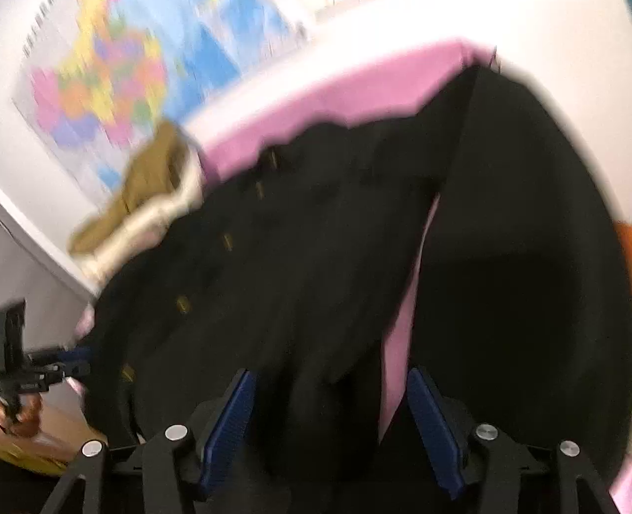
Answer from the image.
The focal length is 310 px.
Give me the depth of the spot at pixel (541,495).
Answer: 4.1 cm
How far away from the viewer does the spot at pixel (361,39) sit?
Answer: 41.1 cm
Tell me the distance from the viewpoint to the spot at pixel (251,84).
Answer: 51.5 cm
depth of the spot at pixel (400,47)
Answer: 40.5 cm
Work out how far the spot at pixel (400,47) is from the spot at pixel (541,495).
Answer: 55.1 cm
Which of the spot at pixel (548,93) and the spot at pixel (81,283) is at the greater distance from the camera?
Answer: the spot at pixel (81,283)
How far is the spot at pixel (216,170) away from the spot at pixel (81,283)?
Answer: 124.8 cm
